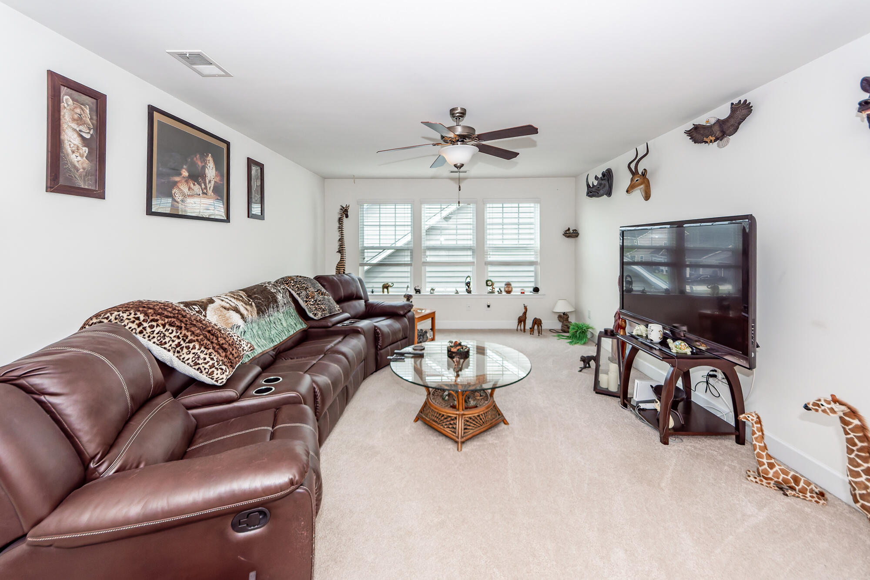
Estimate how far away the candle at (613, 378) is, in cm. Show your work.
Edges: (614, 362), (613, 392)
True size ≈ 29.4 cm
Apparent size = √((614 - 613)² + (392 - 362)²) = 30 px
Focal length ≈ 290 px
Depth = focal length · true size / apparent size = 290 · 29.4 / 30 = 284.2 cm
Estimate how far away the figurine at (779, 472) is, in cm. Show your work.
Edges: (746, 412), (824, 505)
True size ≈ 69.4 cm
Apparent size = √((824 - 746)² + (505 - 412)²) = 121 px
Depth = focal length · true size / apparent size = 290 · 69.4 / 121 = 166.3 cm
